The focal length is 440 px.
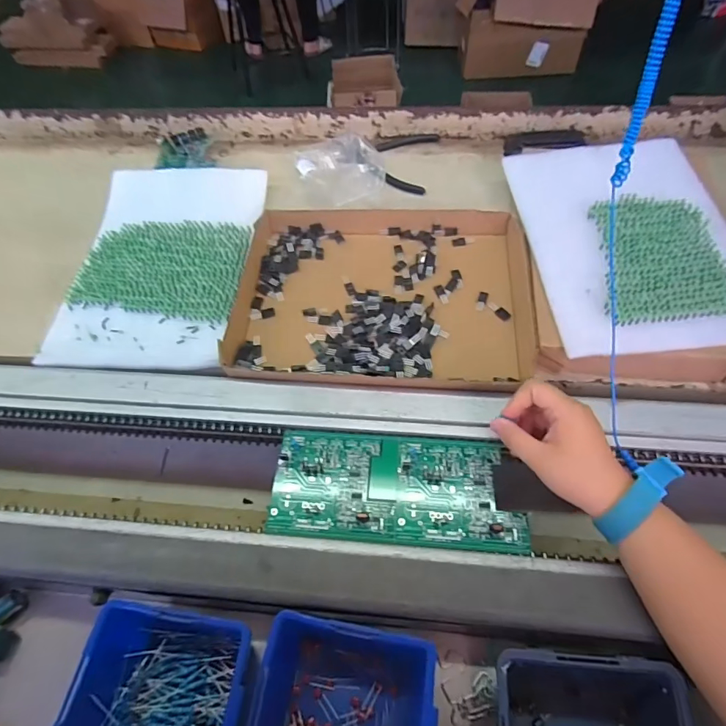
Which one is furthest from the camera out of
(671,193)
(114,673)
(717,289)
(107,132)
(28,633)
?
(107,132)

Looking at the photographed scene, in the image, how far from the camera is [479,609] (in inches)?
12.96

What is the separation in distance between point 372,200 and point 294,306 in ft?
0.600

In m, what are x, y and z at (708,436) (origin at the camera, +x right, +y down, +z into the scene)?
(0.312, 0.067, 0.400)

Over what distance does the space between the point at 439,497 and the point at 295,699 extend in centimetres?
19.3

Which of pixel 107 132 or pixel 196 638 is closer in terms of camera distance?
pixel 196 638

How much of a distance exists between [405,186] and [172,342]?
359 mm

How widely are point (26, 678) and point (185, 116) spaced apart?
27.97 inches

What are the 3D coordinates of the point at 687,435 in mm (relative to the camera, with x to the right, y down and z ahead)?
(294, 66, 401)

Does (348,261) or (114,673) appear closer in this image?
(114,673)

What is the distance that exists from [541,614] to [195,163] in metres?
0.682

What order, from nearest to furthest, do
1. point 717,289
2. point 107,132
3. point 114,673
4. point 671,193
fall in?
point 114,673
point 717,289
point 671,193
point 107,132

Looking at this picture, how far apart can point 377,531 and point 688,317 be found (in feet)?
1.214

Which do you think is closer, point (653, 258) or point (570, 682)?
point (570, 682)

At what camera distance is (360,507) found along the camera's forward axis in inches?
15.16

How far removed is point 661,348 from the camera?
0.440 m

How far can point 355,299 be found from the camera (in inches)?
20.21

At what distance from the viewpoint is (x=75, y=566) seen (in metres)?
0.356

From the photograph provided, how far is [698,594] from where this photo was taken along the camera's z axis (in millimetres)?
290

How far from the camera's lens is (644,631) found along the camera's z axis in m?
0.308

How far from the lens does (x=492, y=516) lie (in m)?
0.375

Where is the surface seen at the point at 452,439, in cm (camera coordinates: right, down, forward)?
(8.5, 7.3, 42.0)

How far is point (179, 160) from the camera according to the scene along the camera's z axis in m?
0.658
